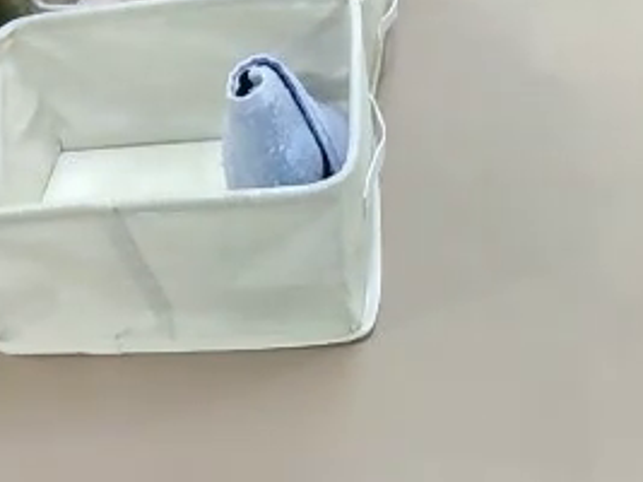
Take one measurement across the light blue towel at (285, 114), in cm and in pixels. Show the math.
True span ≈ 6.6 cm
Edges: (285, 68), (285, 184)
Apparent span = 184 - 68 = 116 px
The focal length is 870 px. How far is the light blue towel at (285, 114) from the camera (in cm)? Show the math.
Depth = focal length · true span / apparent span = 870 · 6.6 / 116 = 49.5 cm
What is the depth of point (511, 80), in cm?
73.8
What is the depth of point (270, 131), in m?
0.48
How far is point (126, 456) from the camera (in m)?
0.54
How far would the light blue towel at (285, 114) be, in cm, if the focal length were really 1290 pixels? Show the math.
Depth = focal length · true span / apparent span = 1290 · 6.6 / 116 = 73.4 cm
